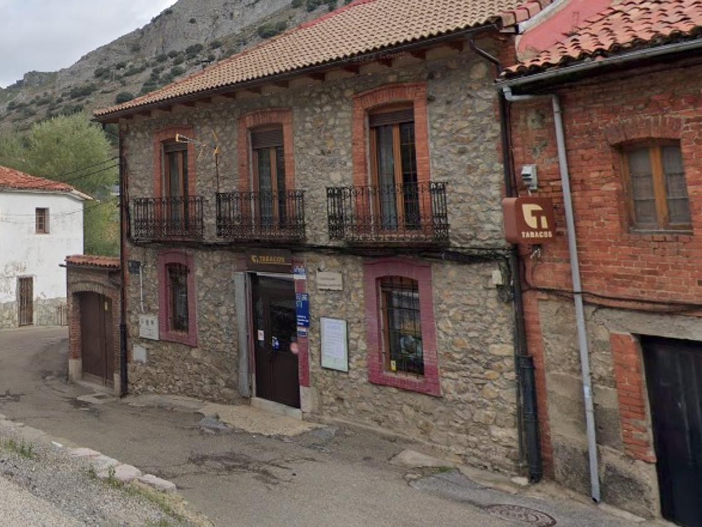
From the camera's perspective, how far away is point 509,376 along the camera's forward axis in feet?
24.1

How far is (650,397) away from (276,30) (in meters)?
55.9

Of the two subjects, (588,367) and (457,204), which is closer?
(588,367)

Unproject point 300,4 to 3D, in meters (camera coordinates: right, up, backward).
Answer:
(-5.32, 27.32, -59.54)

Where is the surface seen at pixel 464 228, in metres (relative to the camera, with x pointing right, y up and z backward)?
(1.56, 0.49, -7.71)

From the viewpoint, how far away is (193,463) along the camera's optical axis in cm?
814

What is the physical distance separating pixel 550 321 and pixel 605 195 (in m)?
1.66

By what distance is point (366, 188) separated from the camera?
877 cm

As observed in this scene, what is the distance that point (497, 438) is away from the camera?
7.43 metres

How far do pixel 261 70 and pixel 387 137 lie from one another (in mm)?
2867

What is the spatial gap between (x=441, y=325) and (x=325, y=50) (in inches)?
198

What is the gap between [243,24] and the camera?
68.7m

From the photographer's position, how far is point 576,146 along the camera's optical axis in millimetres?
6612

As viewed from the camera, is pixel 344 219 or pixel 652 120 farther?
pixel 344 219

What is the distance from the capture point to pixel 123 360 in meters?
13.4

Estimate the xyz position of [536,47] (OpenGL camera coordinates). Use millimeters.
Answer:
(2345, 2725, -7103)

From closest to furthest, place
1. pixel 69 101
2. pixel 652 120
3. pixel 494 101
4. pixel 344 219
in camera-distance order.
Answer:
pixel 652 120, pixel 494 101, pixel 344 219, pixel 69 101

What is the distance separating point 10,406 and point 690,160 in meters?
13.3

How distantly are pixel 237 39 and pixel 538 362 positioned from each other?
6248cm

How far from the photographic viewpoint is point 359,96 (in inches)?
345

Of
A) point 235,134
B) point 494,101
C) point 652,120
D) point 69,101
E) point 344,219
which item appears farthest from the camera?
point 69,101

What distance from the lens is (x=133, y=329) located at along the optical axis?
43.3 ft
